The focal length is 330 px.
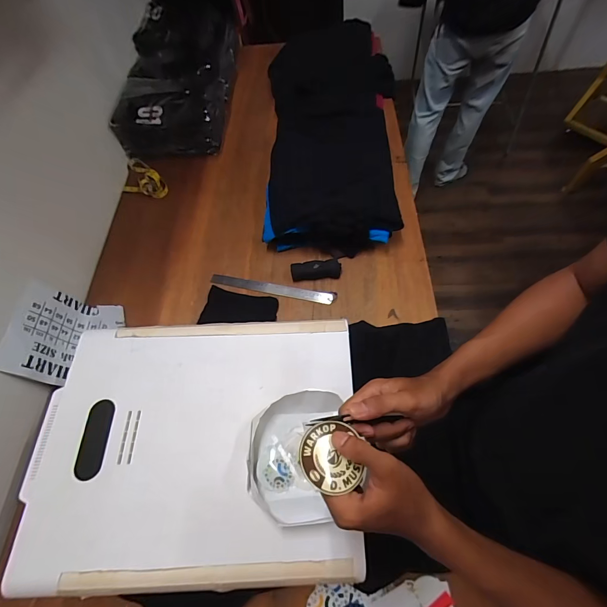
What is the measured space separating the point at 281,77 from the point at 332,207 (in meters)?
0.728

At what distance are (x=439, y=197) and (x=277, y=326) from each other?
1738 millimetres

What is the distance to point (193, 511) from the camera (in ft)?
1.619

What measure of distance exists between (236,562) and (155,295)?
64.5 centimetres

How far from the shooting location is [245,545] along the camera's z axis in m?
0.465

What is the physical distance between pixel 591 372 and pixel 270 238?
2.361ft

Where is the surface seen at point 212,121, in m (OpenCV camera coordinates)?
(-0.268, -0.547, 1.044)

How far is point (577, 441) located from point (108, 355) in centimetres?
76.4

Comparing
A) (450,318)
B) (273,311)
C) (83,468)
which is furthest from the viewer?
(450,318)

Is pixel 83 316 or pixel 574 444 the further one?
pixel 83 316

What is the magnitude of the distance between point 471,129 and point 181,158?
1.463 m

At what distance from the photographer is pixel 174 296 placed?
88.0cm

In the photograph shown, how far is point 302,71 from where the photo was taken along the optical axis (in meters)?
1.260

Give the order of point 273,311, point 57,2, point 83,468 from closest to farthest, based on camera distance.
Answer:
point 83,468 → point 273,311 → point 57,2

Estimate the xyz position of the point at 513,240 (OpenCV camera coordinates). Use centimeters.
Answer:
(122.1, -36.2, 183.6)

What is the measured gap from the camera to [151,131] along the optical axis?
1.062 m

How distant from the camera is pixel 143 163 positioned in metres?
1.154

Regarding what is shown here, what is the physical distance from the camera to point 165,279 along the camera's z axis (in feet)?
2.992

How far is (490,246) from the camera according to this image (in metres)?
1.827

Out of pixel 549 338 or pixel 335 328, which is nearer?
pixel 549 338

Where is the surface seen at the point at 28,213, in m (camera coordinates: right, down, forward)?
(-0.738, -0.240, 0.962)

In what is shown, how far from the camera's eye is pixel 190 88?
109.1 cm

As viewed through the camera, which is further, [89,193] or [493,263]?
[493,263]
